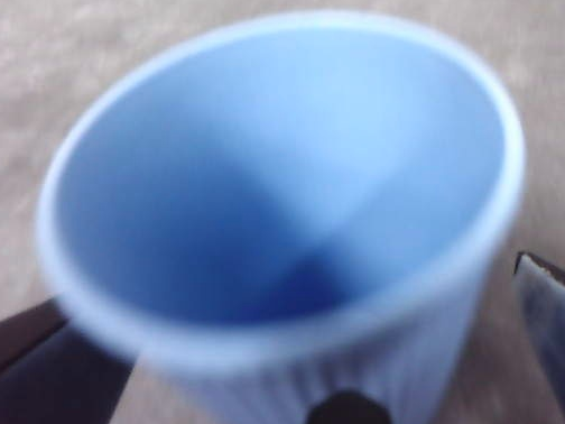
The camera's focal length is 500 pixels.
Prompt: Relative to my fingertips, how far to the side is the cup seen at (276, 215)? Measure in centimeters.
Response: left by 1.8 centimeters

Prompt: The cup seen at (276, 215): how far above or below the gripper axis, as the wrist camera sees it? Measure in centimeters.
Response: up by 0.8 centimeters

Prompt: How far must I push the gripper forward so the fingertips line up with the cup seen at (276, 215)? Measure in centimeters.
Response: ~1.2 centimeters

